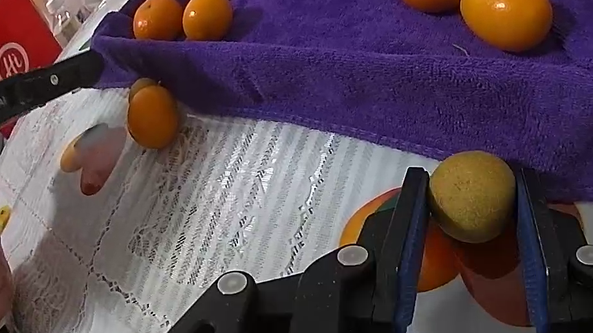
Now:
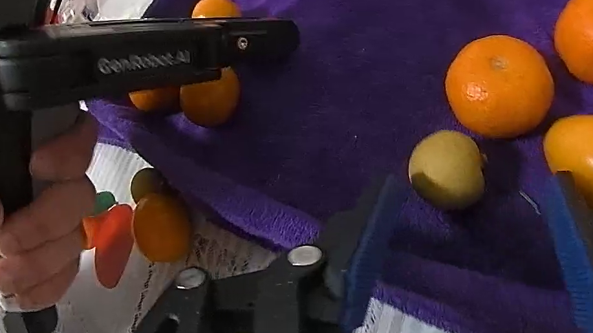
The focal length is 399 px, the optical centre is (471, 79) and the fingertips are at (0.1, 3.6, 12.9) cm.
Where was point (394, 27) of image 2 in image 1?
out of view
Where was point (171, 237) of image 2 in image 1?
[161, 126]
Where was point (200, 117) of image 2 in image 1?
[200, 31]
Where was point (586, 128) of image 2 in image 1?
out of view
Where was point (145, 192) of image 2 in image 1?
[143, 86]
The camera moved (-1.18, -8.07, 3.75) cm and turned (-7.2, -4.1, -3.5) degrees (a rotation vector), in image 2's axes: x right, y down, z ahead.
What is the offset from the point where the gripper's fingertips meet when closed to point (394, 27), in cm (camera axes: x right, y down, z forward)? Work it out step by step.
Match in image 1: out of view, so can't triangulate
Estimated depth ≈ 19.6 cm
Right of the camera = (x - centre x) · depth / focal length = (394 - 471) · 19.6 / 399 = -3.8 cm
Down from the camera = (y - centre y) · depth / focal length = (27 - 79) · 19.6 / 399 = -2.6 cm
From the fingertips = (right, down, depth) - fingertips = (-3.8, -2.6, 19.6) - (0.1, 3.6, 12.9) = (-3.9, -6.2, 6.7) cm
Between the fingers? no
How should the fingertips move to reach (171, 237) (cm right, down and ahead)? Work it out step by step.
Match in image 1: (161, 126)
Lens distortion: too large to triangulate
Estimated depth ≈ 12.7 cm
Right of the camera ≈ -13.1 cm
Down from the camera ≈ 6.9 cm
From the fingertips = (right, down, depth) - fingertips = (-13.1, 6.9, 12.7) - (0.1, 3.6, 12.9) = (-13.2, 3.3, -0.2) cm
Between the fingers? no
